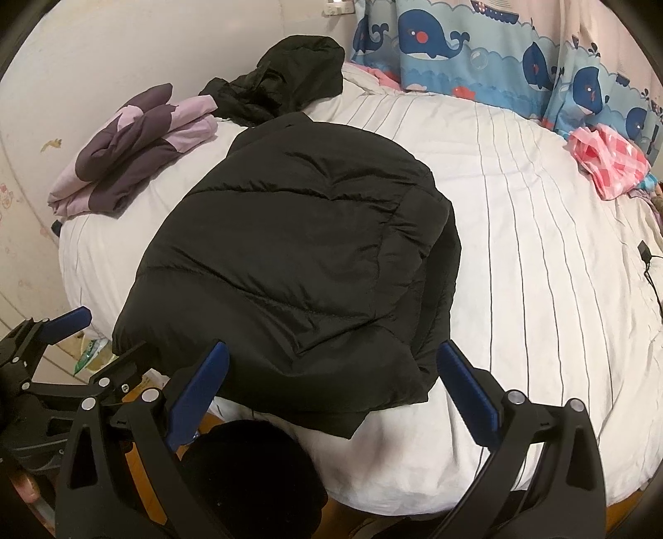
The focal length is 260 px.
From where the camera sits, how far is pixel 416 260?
0.806 feet

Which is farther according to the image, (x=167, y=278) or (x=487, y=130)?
(x=487, y=130)

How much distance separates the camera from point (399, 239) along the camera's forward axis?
245 mm

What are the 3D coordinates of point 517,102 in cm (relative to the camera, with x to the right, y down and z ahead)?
(80.3, -72.3, 69.7)

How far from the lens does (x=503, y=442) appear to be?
42 millimetres

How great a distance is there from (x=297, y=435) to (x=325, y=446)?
0.03 m

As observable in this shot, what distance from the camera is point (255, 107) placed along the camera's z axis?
606 millimetres

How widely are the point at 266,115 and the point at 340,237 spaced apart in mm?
621

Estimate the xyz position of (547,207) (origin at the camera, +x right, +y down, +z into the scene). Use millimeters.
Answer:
(495, -143, 417)

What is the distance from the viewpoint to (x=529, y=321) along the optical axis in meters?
0.27

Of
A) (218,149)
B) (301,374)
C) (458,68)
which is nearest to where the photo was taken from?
(301,374)

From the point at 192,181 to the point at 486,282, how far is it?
537 mm

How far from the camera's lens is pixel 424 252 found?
0.26 metres

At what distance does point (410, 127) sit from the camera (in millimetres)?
667

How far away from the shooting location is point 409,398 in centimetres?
19.6

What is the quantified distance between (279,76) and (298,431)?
0.90 meters

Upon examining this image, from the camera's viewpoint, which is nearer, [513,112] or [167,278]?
[167,278]

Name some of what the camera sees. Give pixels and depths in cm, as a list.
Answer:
- bed (539, 249): 34.2 cm
